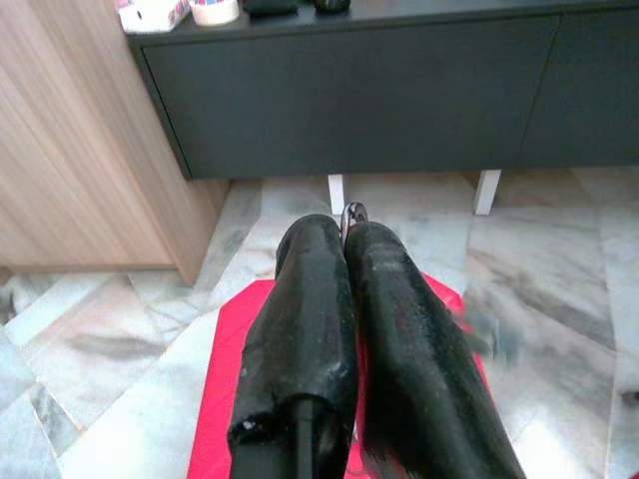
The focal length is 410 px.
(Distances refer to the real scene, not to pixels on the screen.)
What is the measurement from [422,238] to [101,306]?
849 millimetres

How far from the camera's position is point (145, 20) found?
0.735m

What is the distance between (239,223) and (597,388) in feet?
3.080

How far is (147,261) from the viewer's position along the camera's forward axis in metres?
0.982

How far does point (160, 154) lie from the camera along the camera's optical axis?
2.902ft

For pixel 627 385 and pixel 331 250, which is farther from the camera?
pixel 627 385

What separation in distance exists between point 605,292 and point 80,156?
3.735 ft

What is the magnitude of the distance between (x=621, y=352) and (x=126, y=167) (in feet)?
3.428

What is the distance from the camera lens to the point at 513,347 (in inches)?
32.70

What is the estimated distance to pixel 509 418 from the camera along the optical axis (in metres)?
0.736

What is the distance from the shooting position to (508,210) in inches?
43.39

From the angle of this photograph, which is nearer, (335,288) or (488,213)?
(335,288)

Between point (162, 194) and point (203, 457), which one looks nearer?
point (203, 457)

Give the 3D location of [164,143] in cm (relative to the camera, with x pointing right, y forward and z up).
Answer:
(-34.1, 89.9, 20.4)

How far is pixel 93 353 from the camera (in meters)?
0.927

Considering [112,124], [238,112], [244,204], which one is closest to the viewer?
[112,124]

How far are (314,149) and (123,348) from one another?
2.086ft

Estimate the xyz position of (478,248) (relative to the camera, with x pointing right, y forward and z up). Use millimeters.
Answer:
(412, 1021, -37)

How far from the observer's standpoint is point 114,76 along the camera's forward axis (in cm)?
73.4

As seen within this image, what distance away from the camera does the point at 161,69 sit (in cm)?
79.9

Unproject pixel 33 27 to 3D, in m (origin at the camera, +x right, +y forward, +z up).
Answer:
(-0.413, 0.588, 0.302)

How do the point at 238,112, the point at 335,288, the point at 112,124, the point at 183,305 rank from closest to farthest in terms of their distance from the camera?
the point at 335,288
the point at 112,124
the point at 238,112
the point at 183,305

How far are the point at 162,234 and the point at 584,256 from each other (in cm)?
99.9
